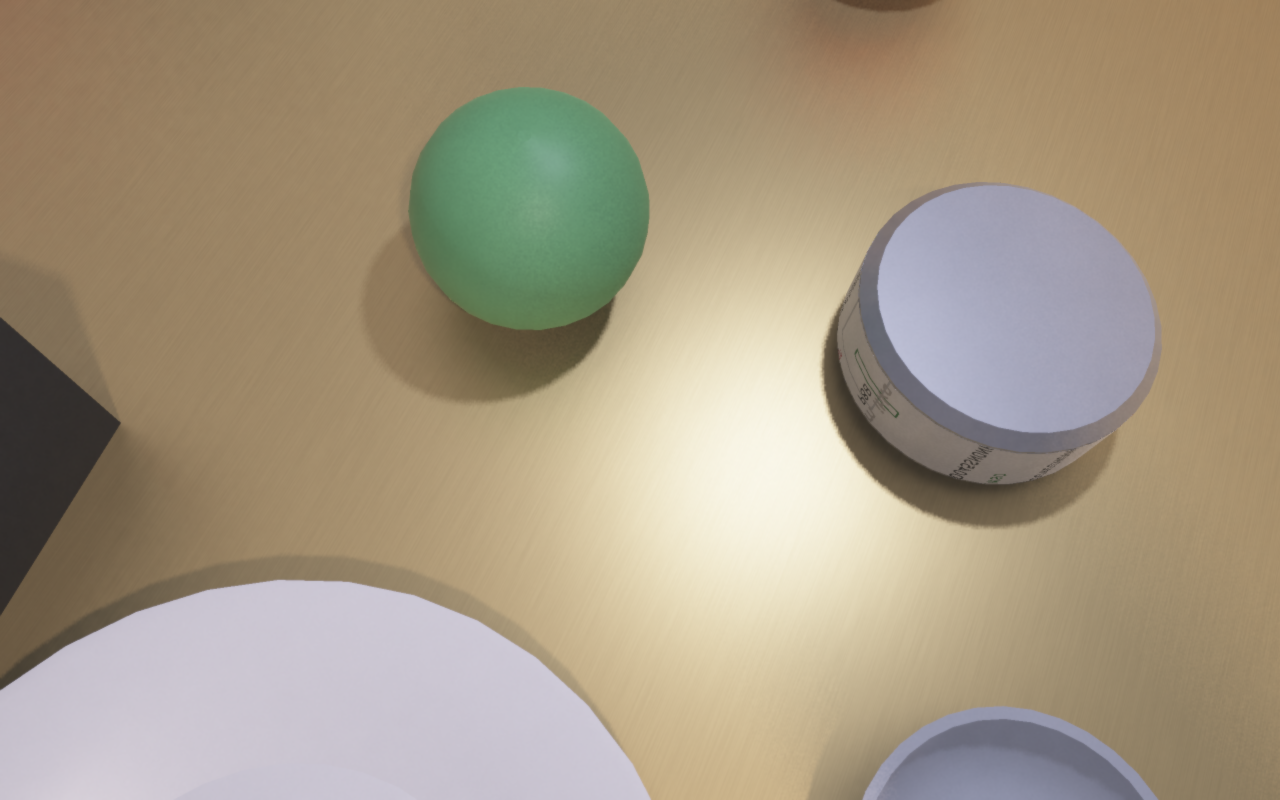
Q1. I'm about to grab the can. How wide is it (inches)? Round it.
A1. 3

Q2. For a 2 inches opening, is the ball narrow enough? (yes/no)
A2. No

